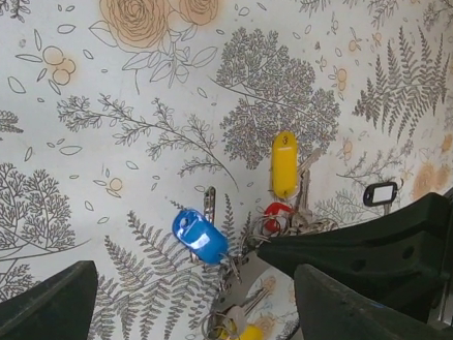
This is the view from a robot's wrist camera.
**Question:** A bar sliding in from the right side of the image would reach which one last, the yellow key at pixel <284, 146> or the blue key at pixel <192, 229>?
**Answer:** the blue key

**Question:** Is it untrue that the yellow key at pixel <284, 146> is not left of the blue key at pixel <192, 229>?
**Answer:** no

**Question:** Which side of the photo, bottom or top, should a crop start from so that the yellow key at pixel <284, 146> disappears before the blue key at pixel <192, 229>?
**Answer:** top

